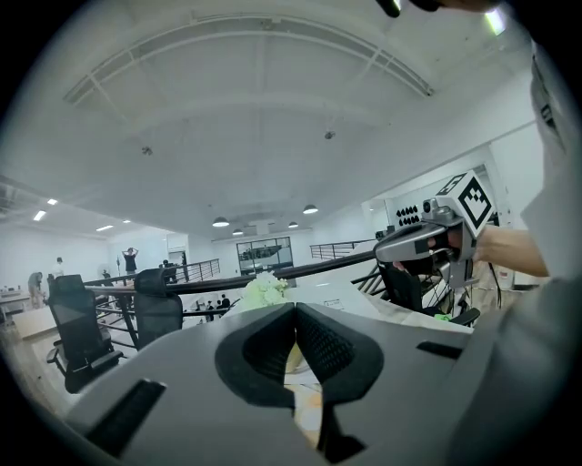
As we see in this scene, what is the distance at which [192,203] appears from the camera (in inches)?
160.10

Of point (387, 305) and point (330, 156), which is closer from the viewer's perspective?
point (387, 305)

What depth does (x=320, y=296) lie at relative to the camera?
438 mm

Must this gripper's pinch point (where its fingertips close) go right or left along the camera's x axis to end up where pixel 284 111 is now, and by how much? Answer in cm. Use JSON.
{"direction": "left", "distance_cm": 18.0}

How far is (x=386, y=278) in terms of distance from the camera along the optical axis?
2.933 ft

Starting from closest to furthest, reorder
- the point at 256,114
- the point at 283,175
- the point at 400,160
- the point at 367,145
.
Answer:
the point at 256,114, the point at 400,160, the point at 367,145, the point at 283,175

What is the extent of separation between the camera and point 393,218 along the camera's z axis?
450.7cm

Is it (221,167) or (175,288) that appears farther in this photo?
(221,167)

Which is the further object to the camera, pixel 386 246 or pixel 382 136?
pixel 382 136

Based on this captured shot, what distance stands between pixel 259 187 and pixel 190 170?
7.537ft

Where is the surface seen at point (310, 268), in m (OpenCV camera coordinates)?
(0.128, 0.260, 1.001)

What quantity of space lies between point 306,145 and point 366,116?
5.113 feet

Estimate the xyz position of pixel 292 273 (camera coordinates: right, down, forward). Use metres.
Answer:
(-0.007, 0.287, 0.980)

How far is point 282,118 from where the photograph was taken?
224.0 cm

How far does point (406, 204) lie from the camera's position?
407.0 centimetres

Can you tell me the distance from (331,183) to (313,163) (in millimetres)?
1425

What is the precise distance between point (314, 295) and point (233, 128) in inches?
126.72

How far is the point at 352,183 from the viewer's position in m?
4.10

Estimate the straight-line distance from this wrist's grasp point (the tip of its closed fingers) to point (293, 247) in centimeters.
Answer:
794.0

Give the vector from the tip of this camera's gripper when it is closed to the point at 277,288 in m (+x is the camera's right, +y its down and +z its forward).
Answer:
(-0.053, 0.104, 0.275)

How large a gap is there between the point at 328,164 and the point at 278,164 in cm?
152.2

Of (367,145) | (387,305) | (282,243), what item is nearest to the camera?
(387,305)

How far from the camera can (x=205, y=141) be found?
2325 millimetres

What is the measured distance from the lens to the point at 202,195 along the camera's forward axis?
404.5 cm

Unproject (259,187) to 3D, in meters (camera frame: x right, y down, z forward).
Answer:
(-1.183, -1.656, 4.609)

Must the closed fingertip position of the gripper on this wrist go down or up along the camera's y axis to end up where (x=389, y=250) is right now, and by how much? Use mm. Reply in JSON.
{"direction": "up", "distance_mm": 29}

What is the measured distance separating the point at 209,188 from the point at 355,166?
460.2cm
